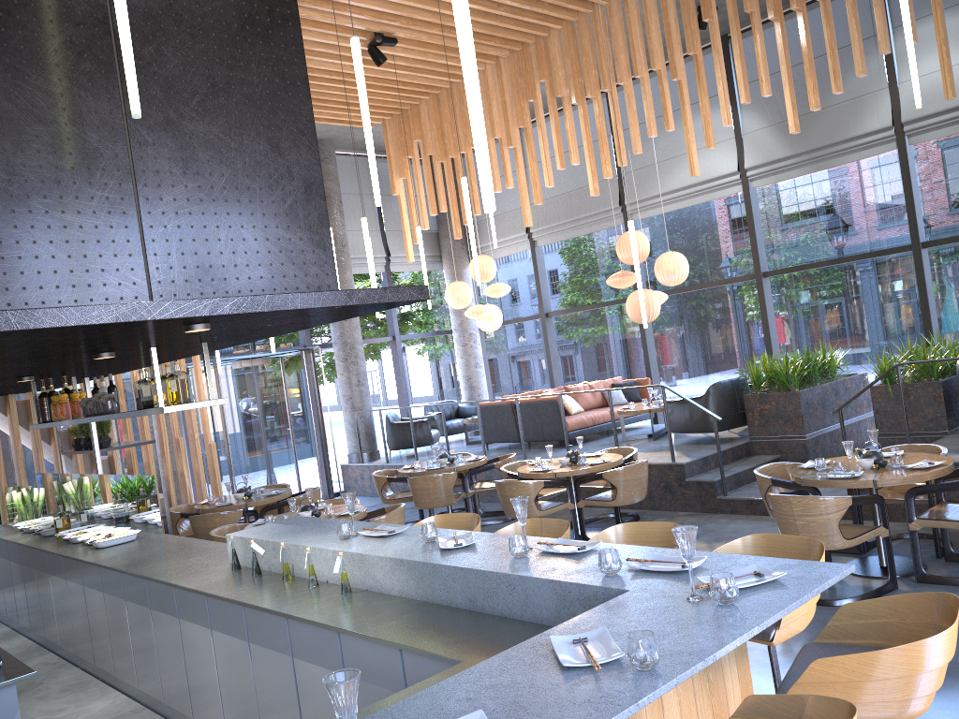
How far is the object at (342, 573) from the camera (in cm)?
399.6
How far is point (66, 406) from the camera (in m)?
6.645
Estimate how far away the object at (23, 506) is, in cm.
883.3
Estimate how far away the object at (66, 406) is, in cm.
682.1
